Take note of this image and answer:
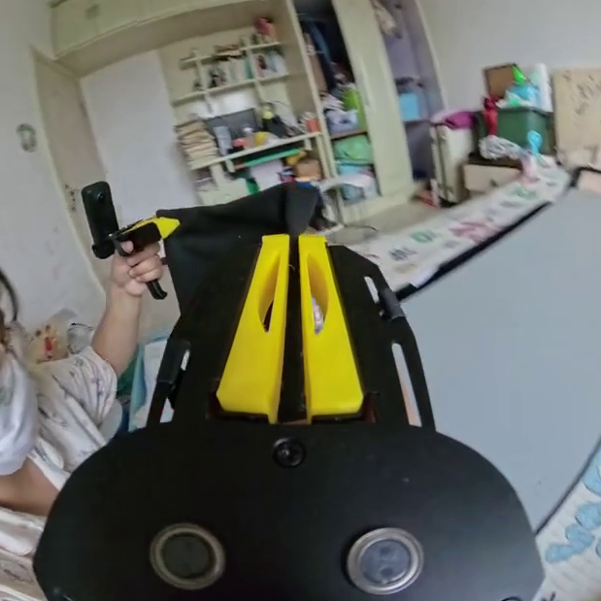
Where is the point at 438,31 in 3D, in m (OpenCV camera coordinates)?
(1.591, -2.787, 1.782)

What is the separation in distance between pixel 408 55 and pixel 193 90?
105.17 inches

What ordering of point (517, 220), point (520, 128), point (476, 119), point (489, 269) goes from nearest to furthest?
point (489, 269), point (517, 220), point (520, 128), point (476, 119)

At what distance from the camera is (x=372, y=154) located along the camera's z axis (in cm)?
267.7

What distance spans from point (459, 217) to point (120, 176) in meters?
3.29

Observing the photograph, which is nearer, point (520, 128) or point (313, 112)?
point (520, 128)

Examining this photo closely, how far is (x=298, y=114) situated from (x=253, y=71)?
720 mm

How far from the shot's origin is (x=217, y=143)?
2.29 meters

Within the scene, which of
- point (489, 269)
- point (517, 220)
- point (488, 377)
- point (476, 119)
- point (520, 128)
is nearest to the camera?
point (488, 377)

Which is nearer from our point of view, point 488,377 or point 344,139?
point 488,377

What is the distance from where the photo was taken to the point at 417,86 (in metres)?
2.50

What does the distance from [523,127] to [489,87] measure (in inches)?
31.51

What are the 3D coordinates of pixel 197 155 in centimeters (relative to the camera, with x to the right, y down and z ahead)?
(-96.2, -130.2, 217.2)

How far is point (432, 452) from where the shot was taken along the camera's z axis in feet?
0.17

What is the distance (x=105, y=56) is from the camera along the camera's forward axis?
5.306 ft

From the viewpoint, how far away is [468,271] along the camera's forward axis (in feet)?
2.38

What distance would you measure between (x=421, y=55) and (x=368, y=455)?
375.9 centimetres

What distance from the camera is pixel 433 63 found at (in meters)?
2.07

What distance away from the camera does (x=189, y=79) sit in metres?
2.20

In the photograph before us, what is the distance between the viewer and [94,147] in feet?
7.32

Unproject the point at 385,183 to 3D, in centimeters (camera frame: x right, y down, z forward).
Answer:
(101.1, -132.0, 288.0)

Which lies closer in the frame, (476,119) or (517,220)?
(517,220)

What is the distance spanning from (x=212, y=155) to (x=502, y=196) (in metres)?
2.35
